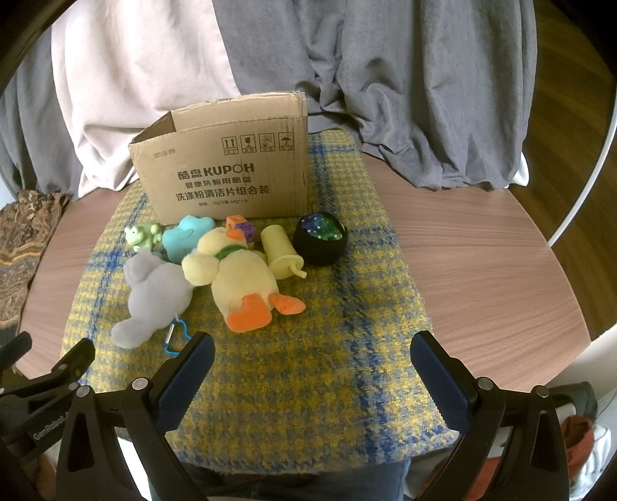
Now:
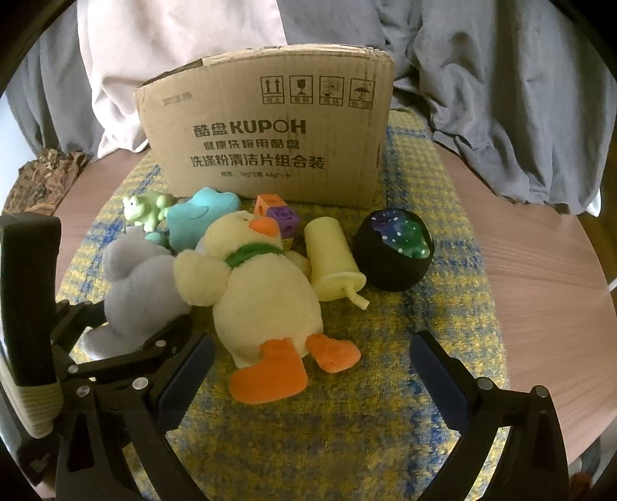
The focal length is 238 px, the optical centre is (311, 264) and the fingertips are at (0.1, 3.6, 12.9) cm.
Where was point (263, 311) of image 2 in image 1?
[241, 279]
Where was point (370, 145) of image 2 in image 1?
[297, 172]
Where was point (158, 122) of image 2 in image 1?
[150, 169]
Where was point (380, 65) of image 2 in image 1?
[296, 120]
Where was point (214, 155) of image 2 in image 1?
[193, 191]
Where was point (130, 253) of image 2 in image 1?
[146, 262]
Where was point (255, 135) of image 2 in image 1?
[221, 175]
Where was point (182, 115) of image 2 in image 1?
[169, 164]
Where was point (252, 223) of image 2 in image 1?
[228, 233]
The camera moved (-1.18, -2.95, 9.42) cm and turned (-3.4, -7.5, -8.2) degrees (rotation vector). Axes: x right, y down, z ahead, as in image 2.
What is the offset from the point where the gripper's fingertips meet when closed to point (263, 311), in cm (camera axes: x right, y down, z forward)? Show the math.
Same point in image 1: (241, 279)
Lens distortion: small
Corrected for the turn = (241, 279) rotated by (3.4, 7.5, 8.2) degrees = (273, 257)
Parallax in y = 257 - 311 = -54 px
Pixels from centre = 257 - 264 = -7 px
Depth = (focal length * move down - pixels from centre * move ahead) / parallax = (238 * (-2.95) - (-7) * 9.42) / (-54) = (-702.1 - (-65.94)) / (-54) = -636.16 / (-54) = 11.8 cm
Right of the camera = (x - centre x) * depth / focal length = (263 - 311) * 11.8 / 238 = -2.4 cm
Down from the camera = (y - centre y) * depth / focal length = (311 - 264) * 11.8 / 238 = 2.3 cm
Offset = (right, down, depth) - fingertips = (-2.4, 2.3, 11.8) - (0.1, 3.6, 12.9) = (-2.5, -1.3, -1.1) cm
Between the fingers? maybe
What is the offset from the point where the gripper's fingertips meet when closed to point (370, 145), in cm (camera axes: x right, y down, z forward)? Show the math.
Same point in image 1: (297, 172)
Lens distortion: too large to triangulate
Depth by eye ≈ 16.6 cm
Right of the camera ≈ 4.6 cm
Down from the camera ≈ -9.4 cm
Offset = (right, down, depth) - fingertips = (4.6, -9.4, 16.6) - (0.1, 3.6, 12.9) = (4.5, -13.0, 3.7) cm
Between the fingers? no
